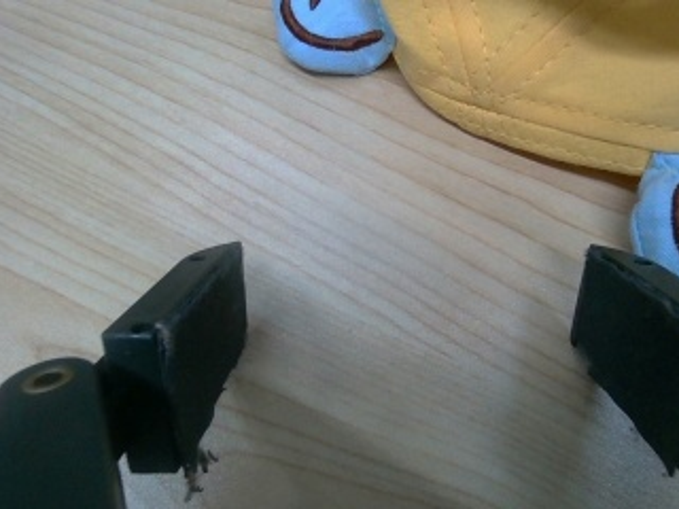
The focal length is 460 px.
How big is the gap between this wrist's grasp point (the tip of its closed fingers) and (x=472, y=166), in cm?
4.0

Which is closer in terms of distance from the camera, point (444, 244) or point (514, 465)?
point (514, 465)

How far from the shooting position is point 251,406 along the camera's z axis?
3.89 inches

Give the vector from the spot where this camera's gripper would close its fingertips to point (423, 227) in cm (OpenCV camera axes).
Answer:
(0.7, -1.3, 0.6)

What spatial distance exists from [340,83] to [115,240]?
0.079 metres

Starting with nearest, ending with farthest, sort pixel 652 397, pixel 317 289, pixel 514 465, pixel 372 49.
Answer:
pixel 652 397, pixel 514 465, pixel 317 289, pixel 372 49

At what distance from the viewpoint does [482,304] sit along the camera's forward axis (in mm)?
107

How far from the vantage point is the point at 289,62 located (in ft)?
0.489

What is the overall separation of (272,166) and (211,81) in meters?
0.041

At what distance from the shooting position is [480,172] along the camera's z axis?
125 millimetres

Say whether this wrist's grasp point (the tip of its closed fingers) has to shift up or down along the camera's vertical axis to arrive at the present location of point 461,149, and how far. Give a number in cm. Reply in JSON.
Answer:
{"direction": "up", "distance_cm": 3.6}

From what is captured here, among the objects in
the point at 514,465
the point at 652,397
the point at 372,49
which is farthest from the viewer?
the point at 372,49

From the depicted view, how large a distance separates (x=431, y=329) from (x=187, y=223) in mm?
67

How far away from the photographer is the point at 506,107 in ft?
0.385

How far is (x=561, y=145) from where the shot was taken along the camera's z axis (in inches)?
4.57

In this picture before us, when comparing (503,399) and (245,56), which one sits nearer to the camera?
(503,399)

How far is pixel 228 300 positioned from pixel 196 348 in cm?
1.5

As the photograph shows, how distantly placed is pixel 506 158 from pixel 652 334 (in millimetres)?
71

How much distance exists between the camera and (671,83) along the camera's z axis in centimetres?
9.8

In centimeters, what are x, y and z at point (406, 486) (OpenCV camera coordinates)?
(1.3, 4.6, 9.0)

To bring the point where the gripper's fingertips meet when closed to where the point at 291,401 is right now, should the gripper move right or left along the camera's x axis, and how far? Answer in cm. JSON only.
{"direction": "left", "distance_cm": 2.5}

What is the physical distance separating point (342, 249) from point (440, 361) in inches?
1.42

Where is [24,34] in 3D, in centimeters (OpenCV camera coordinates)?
(-10.7, -7.5, 16.2)

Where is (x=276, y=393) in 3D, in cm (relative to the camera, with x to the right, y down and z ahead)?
(-1.3, 3.0, 10.0)

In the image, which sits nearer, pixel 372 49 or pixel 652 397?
pixel 652 397

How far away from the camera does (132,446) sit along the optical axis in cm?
6.7

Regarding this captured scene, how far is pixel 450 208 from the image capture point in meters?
0.119
